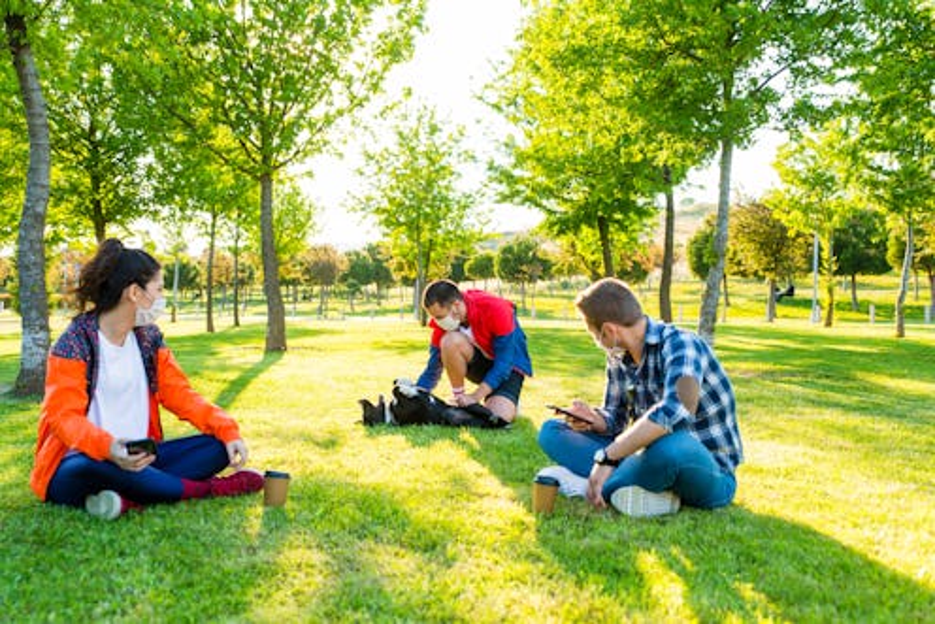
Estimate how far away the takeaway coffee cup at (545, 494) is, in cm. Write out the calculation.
Edges: (545, 476), (545, 514)
Actual size ≈ 24.2 cm
Apparent size = 514 − 476 = 38 px
Focal length ≈ 690 px
Depth = focal length × actual size ÷ apparent size = 690 × 24.2 ÷ 38 = 439.4 cm
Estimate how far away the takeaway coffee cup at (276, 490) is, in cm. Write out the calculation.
Edges: (276, 470), (276, 506)
Actual size ≈ 23.2 cm
Apparent size = 506 − 470 = 36 px
Depth = focal length × actual size ÷ apparent size = 690 × 23.2 ÷ 36 = 444.7 cm
